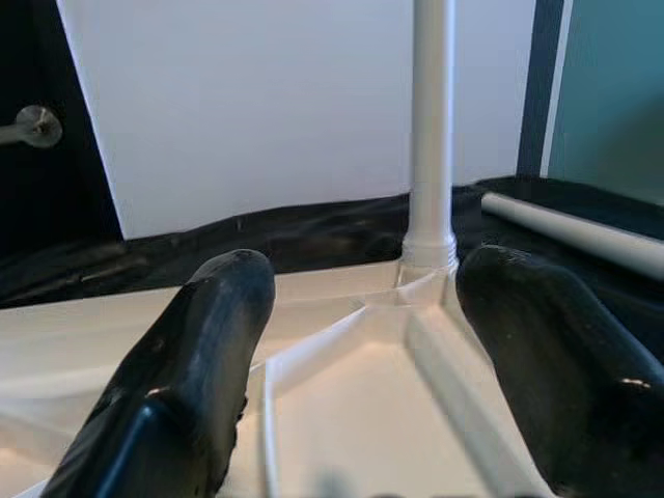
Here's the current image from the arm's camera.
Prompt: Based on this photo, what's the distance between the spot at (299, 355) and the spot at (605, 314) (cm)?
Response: about 22.7 cm

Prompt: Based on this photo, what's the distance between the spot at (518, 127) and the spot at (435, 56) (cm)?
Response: about 56.9 cm

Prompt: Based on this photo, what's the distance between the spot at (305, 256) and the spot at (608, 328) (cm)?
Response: about 42.7 cm

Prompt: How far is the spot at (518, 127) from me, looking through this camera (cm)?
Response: about 83.7 cm

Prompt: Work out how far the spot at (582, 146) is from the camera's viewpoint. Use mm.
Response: about 915 mm

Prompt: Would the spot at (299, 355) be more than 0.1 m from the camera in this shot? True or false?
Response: true

